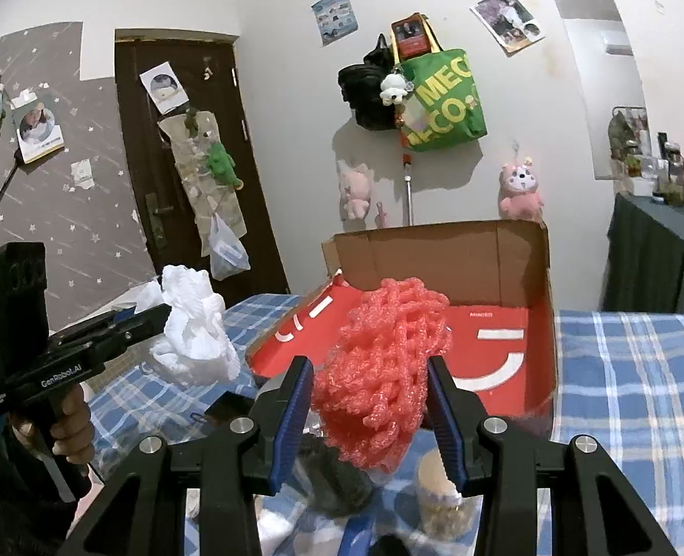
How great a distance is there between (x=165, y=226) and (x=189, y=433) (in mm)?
1248

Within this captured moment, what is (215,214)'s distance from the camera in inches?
58.16

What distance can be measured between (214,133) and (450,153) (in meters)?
1.216

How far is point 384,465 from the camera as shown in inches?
3.58

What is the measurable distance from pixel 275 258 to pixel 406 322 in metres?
1.899

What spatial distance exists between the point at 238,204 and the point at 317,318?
1366 millimetres

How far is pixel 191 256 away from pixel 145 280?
0.297 m

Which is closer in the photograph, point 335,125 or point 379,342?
point 379,342

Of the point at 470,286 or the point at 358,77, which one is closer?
the point at 470,286

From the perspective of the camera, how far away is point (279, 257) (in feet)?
6.507

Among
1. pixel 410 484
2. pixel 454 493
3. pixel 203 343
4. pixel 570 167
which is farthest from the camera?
pixel 570 167

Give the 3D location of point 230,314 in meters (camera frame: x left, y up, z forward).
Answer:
(0.263, -0.085, 0.709)

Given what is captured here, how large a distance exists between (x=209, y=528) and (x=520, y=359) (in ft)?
1.234

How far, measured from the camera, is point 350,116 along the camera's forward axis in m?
1.380

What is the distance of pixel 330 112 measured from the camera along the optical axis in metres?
1.419

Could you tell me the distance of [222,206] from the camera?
1549mm

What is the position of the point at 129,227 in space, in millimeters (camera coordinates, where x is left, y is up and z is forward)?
(917, 219, 1120)

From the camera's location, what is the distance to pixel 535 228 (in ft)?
1.223

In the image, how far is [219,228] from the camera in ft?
4.809

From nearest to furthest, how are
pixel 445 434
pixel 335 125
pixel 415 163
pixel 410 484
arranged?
pixel 445 434 < pixel 410 484 < pixel 415 163 < pixel 335 125

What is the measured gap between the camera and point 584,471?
0.047 metres

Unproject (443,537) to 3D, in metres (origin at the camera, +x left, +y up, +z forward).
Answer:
(-0.069, -0.189, 0.163)
